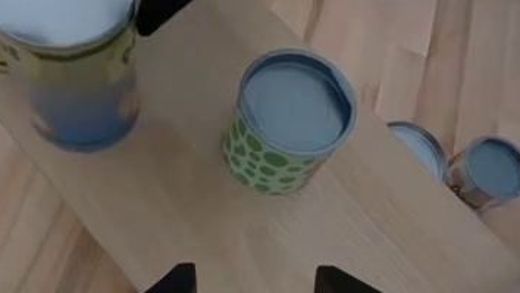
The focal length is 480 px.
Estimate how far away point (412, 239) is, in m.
0.297
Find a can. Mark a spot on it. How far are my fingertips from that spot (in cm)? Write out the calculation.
Where the fingertips would meet: pixel (266, 292), depth ≈ 11.0 cm
Can: pixel (295, 108), depth ≈ 25.4 cm
Forward = object depth - fingertip depth = 25.4 - 11.0 = 14.4 cm
Right of the fingertips ≈ 2.9 cm
Down from the fingertips ≈ -7.3 cm
Straight-line distance = sqrt(forward^2 + right^2 + down^2) = sqrt(14.4^2 + 2.9^2 + (-7.3)^2) = 16.4 cm
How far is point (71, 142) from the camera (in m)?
0.273
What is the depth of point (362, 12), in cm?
54.3
